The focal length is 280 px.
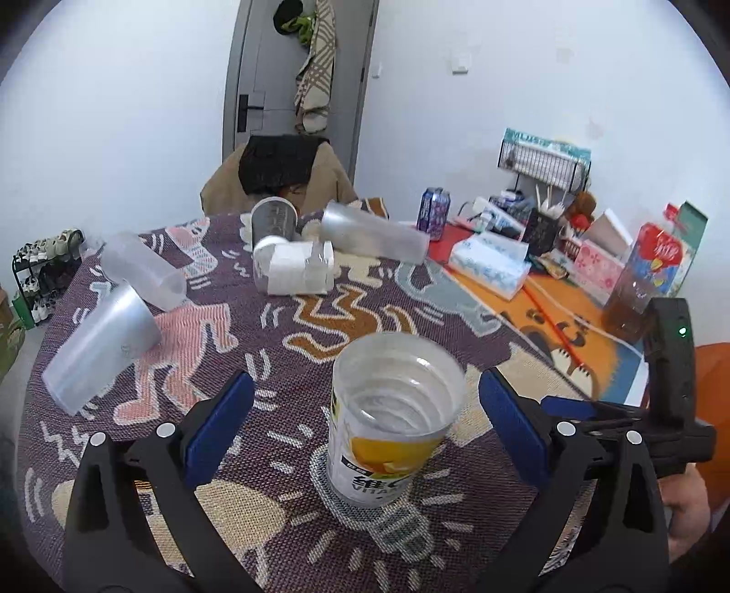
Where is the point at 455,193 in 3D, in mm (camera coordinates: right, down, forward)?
(404, -440, 1154)

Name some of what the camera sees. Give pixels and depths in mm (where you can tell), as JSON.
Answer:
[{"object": "dark cup", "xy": [272, 218], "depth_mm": 426}, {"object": "orange mat", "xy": [570, 314], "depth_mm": 448}, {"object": "yellow fruit label", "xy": [389, 456], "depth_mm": 114}, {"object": "bottle", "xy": [639, 283]}, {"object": "soda can", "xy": [434, 211], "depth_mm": 588}, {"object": "coat", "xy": [278, 173], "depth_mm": 918}]

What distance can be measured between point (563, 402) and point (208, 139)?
1.846 m

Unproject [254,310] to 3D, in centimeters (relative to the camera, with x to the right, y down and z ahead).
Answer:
(-14.4, 2.4, 34.4)

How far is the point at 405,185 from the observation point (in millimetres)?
1441

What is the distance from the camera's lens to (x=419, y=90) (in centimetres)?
115.0

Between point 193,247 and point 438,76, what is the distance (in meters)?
1.294

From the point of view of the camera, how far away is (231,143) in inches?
53.79

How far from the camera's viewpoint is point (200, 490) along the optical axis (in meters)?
0.151

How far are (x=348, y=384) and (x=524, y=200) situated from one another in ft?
2.740

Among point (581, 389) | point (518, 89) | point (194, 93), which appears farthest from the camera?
point (194, 93)

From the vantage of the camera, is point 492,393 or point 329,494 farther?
point 329,494

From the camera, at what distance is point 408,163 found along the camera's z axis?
1.381 m

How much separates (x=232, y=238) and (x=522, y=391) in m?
0.531

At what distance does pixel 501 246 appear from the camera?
1.505 feet

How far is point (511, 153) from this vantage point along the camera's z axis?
698 millimetres

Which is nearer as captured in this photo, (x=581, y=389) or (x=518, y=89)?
(x=581, y=389)

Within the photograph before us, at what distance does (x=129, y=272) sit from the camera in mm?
290
